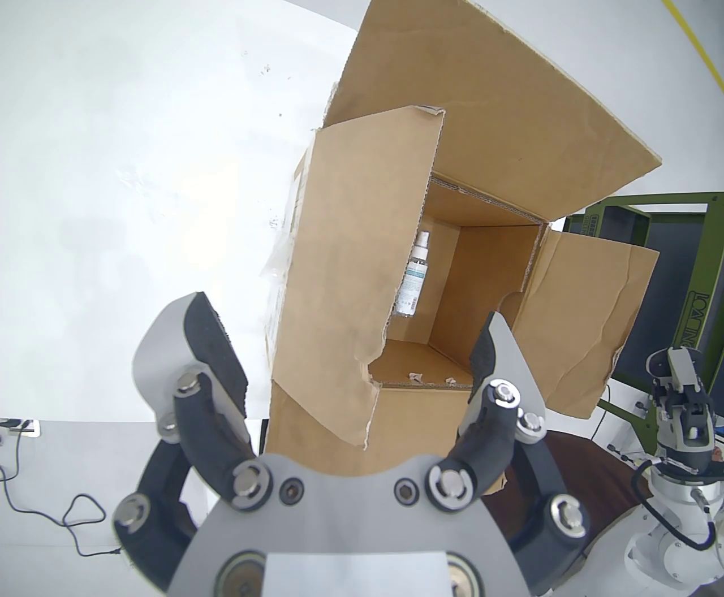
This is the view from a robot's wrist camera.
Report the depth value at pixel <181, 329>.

It's roughly 9.2 centimetres from the lens.

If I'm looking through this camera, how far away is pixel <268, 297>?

Approximately 40.1 centimetres.

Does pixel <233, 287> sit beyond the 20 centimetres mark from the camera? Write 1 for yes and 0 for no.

1

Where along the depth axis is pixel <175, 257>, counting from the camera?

Its depth is about 34.8 centimetres.

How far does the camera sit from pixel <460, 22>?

14.7 centimetres from the camera.

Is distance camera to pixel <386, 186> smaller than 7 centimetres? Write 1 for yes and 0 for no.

0

